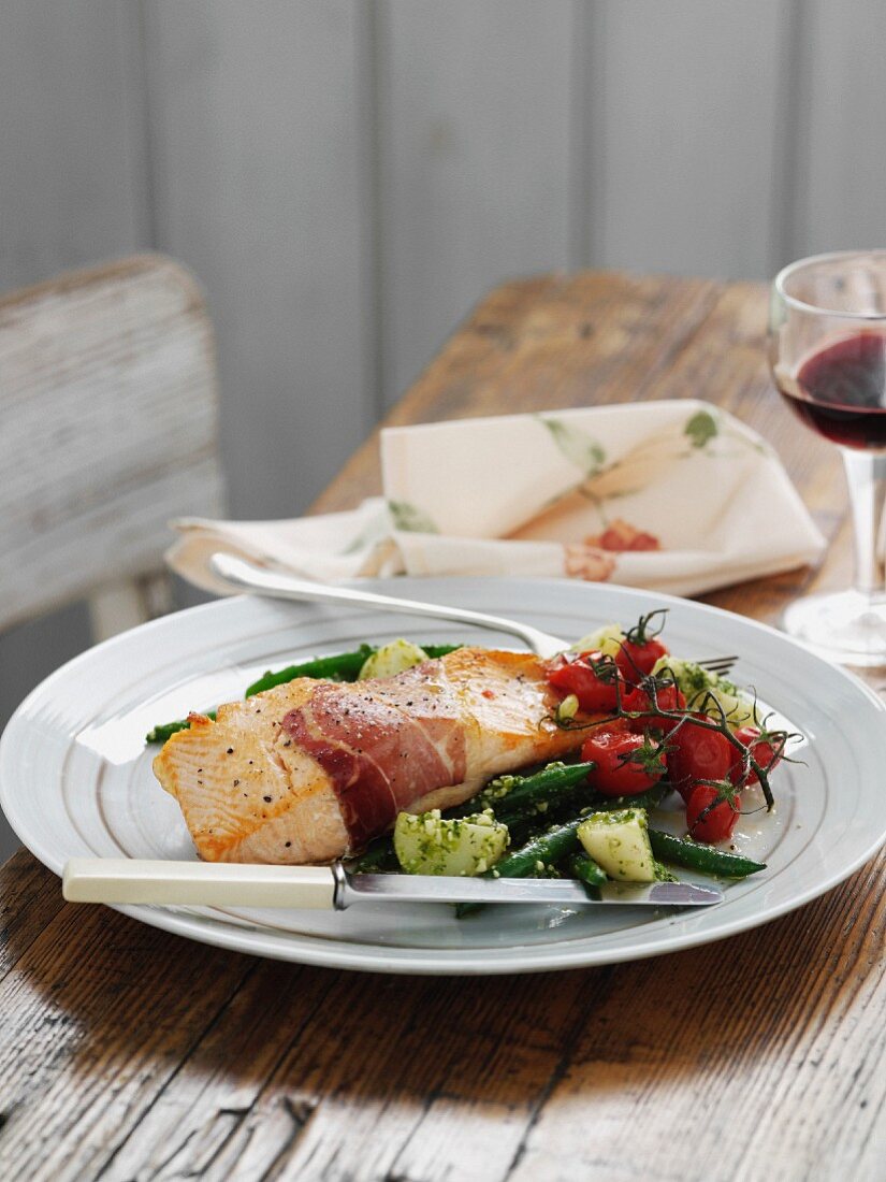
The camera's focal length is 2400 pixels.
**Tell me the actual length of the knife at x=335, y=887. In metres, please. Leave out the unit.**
0.193

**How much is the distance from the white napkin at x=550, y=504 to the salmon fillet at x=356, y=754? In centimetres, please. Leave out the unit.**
30.0

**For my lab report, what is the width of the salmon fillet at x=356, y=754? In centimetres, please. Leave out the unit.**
5.0

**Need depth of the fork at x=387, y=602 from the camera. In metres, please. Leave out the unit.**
0.912

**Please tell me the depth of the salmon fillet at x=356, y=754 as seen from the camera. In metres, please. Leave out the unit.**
0.766

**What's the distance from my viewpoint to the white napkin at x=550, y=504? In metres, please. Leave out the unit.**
1.042

